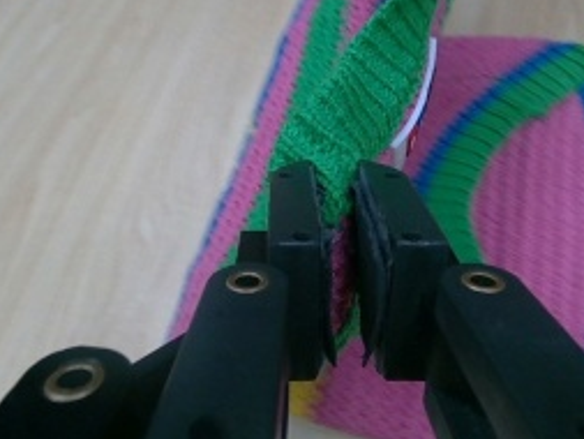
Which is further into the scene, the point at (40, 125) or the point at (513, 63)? The point at (40, 125).
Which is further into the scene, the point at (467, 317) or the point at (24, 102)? The point at (24, 102).
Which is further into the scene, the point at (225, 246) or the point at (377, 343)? The point at (225, 246).
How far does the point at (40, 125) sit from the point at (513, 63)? 243 mm.
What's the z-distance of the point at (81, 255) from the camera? 229 mm.
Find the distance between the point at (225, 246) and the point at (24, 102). 170 mm.
